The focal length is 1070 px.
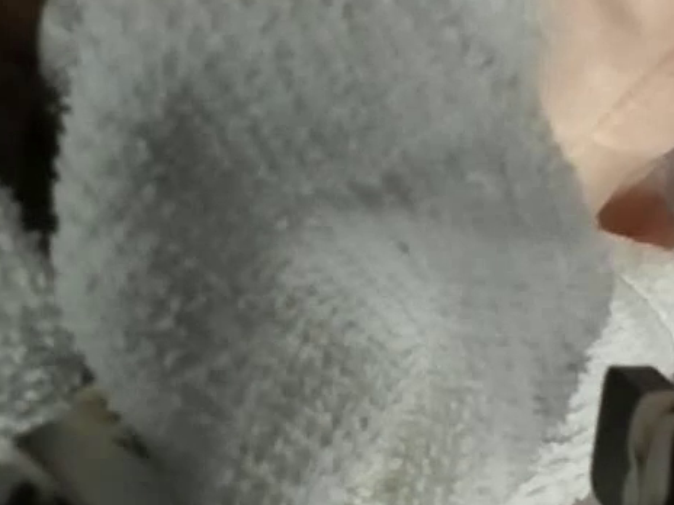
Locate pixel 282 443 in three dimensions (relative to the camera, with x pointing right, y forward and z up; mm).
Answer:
(-7, 130, -23)

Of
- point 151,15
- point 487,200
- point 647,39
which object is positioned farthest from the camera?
point 647,39

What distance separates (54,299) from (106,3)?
3.8cm

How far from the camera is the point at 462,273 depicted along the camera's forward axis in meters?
0.15

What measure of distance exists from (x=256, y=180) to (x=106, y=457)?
38 mm

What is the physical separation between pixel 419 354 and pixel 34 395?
0.05 meters

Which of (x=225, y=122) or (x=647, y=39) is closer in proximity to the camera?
(x=225, y=122)

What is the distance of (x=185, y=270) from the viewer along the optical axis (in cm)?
12.6

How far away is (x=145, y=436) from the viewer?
12.4 cm

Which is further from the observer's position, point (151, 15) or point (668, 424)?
point (668, 424)

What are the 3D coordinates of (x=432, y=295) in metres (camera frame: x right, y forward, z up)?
(0.012, 0.145, -0.006)

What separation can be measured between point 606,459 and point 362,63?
7.4cm

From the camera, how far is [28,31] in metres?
0.15

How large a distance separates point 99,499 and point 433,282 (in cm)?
5.5

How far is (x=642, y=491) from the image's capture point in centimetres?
15.5

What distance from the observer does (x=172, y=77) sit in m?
0.12

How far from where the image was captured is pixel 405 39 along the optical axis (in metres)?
0.14

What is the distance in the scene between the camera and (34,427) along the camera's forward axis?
0.13 meters

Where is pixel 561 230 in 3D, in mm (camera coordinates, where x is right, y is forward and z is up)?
(31, 155, 3)

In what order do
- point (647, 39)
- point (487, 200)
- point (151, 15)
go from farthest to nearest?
point (647, 39)
point (487, 200)
point (151, 15)

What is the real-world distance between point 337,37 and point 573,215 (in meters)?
0.05

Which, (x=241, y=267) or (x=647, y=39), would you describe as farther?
(x=647, y=39)

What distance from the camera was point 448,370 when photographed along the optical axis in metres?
0.15
